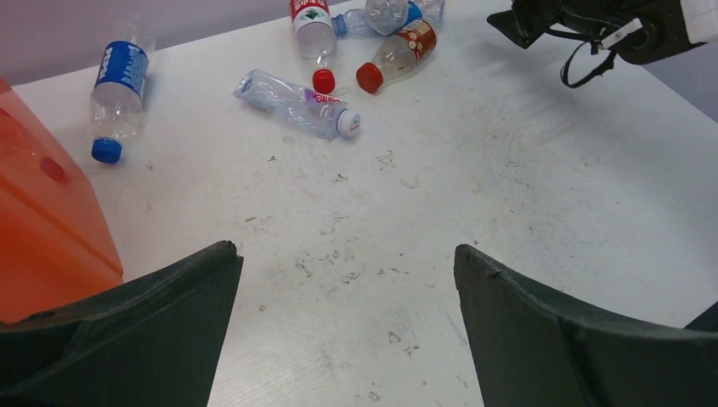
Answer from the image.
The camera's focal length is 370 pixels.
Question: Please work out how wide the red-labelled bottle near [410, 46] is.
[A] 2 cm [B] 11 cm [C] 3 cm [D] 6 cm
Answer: D

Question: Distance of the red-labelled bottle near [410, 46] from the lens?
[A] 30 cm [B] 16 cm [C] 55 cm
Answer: C

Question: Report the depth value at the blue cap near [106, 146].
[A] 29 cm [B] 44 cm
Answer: B

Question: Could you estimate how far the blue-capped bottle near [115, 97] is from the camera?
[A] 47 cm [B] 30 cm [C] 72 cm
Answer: A

